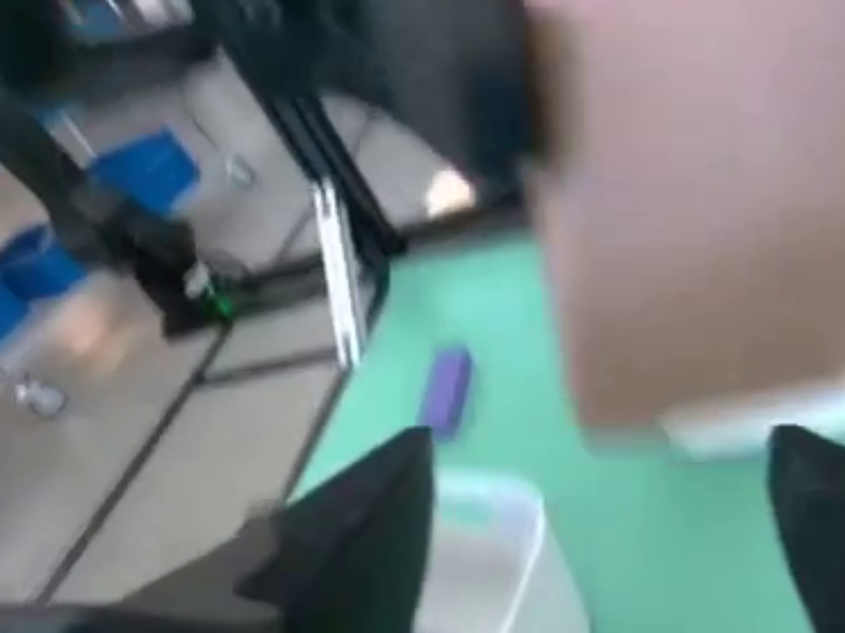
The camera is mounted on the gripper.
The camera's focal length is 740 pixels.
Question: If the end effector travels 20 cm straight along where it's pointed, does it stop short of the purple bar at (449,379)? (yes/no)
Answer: Yes

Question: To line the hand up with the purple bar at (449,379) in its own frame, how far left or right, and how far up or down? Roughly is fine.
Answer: 6 cm left, 15 cm down

